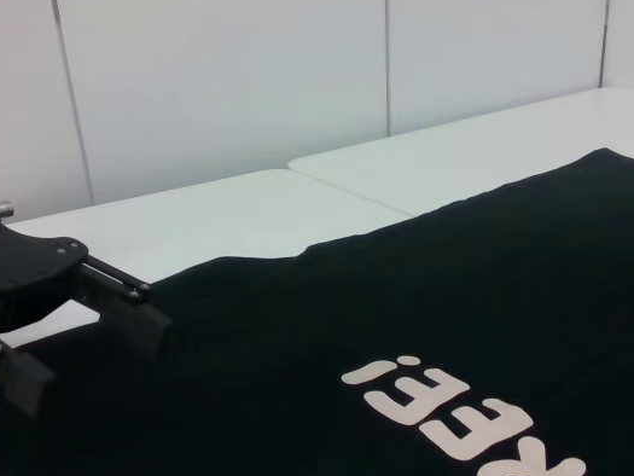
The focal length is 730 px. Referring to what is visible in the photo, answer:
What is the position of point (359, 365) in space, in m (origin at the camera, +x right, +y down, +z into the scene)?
(0.025, 0.075, 0.431)

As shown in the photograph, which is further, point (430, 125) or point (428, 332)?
point (430, 125)

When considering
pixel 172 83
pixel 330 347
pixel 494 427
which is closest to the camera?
pixel 494 427

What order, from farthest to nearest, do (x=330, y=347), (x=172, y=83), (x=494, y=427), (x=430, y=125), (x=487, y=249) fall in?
(x=430, y=125)
(x=172, y=83)
(x=487, y=249)
(x=330, y=347)
(x=494, y=427)

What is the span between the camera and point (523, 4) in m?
1.035

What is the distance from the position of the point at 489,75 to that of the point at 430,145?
0.656 feet

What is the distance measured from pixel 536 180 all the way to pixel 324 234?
0.248m

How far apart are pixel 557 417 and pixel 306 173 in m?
0.505

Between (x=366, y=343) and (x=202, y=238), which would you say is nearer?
(x=366, y=343)

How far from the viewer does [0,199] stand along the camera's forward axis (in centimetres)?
76.5

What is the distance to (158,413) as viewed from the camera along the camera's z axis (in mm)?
394

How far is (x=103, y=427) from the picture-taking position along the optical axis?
385 millimetres

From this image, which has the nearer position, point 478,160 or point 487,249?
point 487,249

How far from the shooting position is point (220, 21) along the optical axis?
826mm

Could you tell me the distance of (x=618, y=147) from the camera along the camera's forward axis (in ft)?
2.791

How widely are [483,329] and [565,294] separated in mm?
81

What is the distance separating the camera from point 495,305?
0.498m

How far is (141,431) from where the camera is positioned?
0.379m

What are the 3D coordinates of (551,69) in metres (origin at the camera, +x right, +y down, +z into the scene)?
(0.347, -0.250, 1.102)

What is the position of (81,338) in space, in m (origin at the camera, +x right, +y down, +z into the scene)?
(-0.153, 0.066, 0.475)

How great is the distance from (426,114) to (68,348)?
673 millimetres

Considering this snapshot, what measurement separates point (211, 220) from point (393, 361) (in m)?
0.316

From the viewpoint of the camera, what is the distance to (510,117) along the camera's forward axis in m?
1.034
